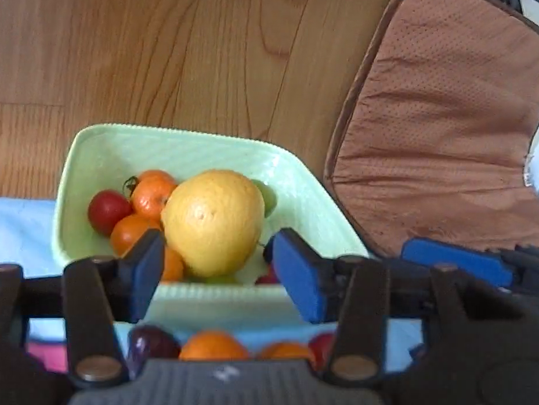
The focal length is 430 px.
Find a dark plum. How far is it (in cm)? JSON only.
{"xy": [152, 343], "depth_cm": 17.9}
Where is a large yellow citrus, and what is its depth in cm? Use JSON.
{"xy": [213, 221], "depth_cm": 22.7}
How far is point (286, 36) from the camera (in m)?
0.34
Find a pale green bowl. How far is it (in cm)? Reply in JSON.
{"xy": [111, 157], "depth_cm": 31.6}
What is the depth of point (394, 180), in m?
0.43
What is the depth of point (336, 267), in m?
0.11
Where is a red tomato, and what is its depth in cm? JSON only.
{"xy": [108, 211], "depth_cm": 26.4}
